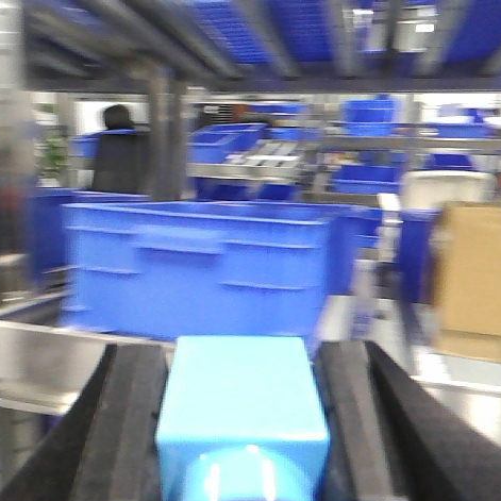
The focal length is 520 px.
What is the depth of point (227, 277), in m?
0.619
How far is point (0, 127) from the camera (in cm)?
70.0
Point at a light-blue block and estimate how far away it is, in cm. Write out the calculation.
Pixel: (240, 399)
Endpoints: (157, 423), (326, 423)
Size in pixels = 326 - 157 = 169 px
Real size ~ 2.9 cm
Distance from the camera = focal length * real size / size in pixels = 520 * 2.9 / 169 = 8.9 cm
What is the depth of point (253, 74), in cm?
112.9
